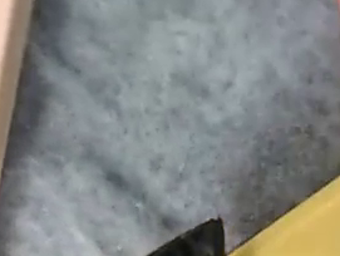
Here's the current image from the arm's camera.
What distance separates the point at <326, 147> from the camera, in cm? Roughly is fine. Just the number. 11
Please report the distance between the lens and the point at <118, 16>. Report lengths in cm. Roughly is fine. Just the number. 11
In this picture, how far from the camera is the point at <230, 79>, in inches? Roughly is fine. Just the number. 4
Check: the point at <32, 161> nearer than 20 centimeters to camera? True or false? true
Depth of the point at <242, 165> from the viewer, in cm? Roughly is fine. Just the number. 12
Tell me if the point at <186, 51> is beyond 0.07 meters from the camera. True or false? true
